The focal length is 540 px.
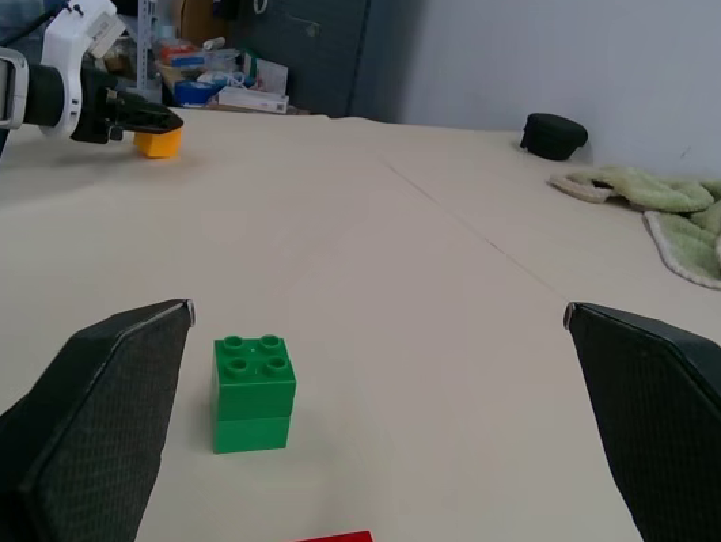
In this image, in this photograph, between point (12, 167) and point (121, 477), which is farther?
point (12, 167)

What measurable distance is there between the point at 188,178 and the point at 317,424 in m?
0.320

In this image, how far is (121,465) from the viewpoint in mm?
70

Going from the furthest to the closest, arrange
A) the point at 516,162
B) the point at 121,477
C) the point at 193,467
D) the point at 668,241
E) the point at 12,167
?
the point at 516,162, the point at 668,241, the point at 12,167, the point at 193,467, the point at 121,477

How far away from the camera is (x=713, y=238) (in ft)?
1.938

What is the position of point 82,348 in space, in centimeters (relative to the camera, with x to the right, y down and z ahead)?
(-3.8, 1.1, 7.2)

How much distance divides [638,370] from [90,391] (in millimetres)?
75

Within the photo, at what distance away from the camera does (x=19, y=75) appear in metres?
0.386

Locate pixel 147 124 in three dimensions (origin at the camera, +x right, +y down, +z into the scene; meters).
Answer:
(-0.192, -0.132, 0.479)

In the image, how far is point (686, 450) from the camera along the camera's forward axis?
69 mm

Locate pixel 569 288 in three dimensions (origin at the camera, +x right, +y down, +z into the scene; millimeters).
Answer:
(168, 14, 437)

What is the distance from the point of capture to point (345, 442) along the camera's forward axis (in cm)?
24.4

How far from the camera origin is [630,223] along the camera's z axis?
2.071 feet

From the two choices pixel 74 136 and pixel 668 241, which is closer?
pixel 74 136

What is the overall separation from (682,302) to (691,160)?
1.310ft

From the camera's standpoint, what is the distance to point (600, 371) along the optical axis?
91mm

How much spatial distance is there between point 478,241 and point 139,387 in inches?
17.31

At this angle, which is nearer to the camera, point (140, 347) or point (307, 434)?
point (140, 347)

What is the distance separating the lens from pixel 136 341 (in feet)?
0.252

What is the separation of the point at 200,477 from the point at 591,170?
653 millimetres

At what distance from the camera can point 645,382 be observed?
3.07 inches

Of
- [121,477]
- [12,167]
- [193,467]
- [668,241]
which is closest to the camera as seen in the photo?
[121,477]

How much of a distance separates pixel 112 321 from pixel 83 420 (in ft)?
0.079
